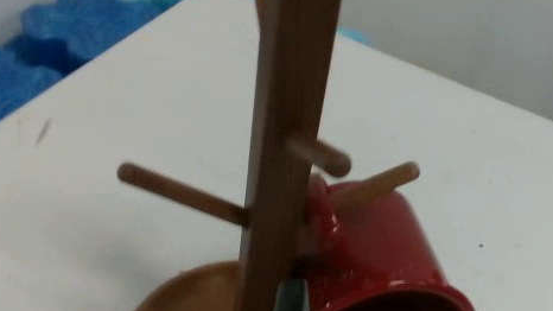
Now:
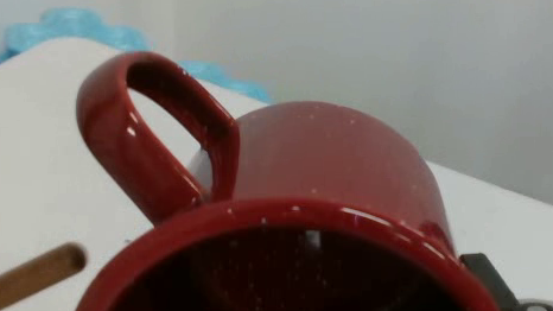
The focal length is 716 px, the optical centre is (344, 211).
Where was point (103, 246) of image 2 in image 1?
hidden
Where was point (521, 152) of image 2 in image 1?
out of view
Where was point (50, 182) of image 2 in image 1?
[236, 114]
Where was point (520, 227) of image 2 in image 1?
out of view
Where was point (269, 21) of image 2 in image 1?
out of view
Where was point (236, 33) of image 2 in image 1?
out of view
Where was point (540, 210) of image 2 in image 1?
out of view
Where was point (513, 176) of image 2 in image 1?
out of view
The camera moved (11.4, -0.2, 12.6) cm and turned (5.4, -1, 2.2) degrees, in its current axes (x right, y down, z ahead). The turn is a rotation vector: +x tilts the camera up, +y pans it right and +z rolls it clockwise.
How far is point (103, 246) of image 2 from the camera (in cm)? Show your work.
Same point in image 1: hidden, so can't triangulate
Depth: about 44.8 cm
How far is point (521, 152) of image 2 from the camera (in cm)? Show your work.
Same point in image 1: out of view, so can't triangulate
Depth: about 98.2 cm
